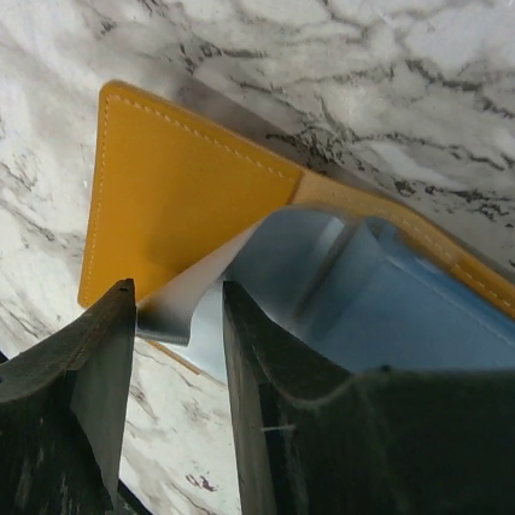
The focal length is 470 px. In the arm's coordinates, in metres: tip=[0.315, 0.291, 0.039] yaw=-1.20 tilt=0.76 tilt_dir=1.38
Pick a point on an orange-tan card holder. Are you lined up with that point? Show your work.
Orange-tan card holder: pixel (168, 189)
Going straight down, the gripper lands at: (178, 290)
Gap right in the image ≈ -0.003 m
Gap up in the image ≈ 0.033 m
Image right, in the arm's axes = (cos(yaw), sin(yaw)) = (cos(-1.20), sin(-1.20)) = (0.362, -0.932)
Image up, in the arm's axes = (-sin(yaw), cos(yaw)) = (0.932, 0.362)
Move = gap right × image right + gap up × image up = -0.003 × (0.362, -0.932) + 0.033 × (0.932, 0.362) = (0.030, 0.015) m
New position = tip + move = (0.315, 0.291) + (0.030, 0.015) = (0.345, 0.306) m
Length of the move = √(0.030² + 0.015²) = 0.034 m
Lined up (within 0.02 m)? 0.034 ≥ 0.02, so no
